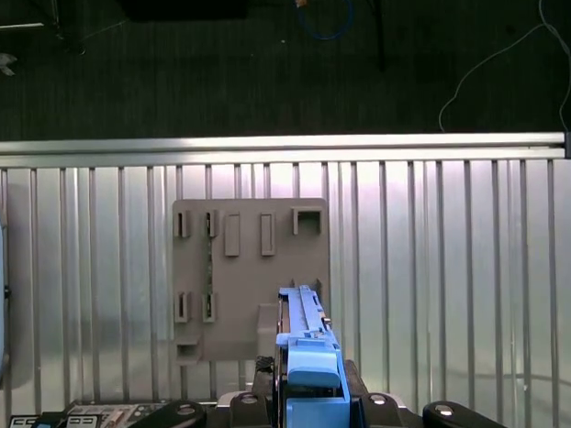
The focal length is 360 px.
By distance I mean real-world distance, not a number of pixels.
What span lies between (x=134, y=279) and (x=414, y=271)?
15.10 inches

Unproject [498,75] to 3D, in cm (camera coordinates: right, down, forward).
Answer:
(80.0, -52.2, 136.6)

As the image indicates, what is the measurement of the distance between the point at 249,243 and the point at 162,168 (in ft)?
0.512

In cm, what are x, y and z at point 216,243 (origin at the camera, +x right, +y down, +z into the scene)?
(-9.2, 3.9, 48.0)

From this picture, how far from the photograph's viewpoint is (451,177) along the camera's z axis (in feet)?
1.659

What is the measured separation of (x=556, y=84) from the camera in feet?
4.517

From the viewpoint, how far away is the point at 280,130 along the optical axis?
52.44 inches

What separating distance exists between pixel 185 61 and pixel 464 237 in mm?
1181

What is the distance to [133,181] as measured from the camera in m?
0.491

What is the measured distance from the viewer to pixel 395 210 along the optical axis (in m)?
0.502

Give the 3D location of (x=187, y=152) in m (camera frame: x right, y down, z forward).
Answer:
(-0.133, -0.083, 0.493)

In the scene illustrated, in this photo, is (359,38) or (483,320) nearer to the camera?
(483,320)

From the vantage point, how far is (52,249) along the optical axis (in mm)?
485

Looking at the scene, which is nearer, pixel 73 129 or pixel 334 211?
pixel 334 211

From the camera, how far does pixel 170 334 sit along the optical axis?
19.24 inches

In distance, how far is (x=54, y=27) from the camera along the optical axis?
3.813 feet

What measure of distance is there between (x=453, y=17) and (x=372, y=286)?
1.308 metres

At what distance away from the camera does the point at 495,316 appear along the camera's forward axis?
0.504m

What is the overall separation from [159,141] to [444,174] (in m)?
0.396

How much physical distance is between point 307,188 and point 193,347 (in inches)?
10.08

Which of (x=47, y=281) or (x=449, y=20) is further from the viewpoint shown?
(x=449, y=20)
